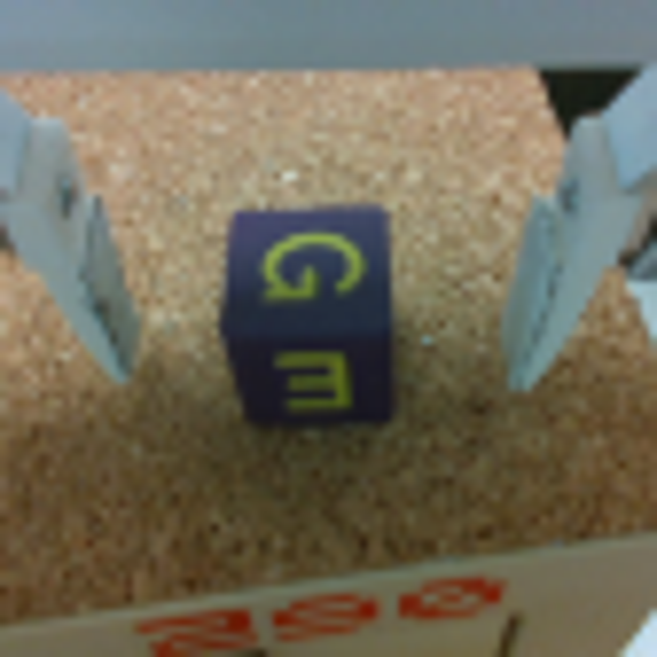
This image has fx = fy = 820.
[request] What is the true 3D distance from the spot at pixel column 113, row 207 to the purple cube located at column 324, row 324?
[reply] approximately 90 mm
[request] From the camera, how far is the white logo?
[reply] white logo not found
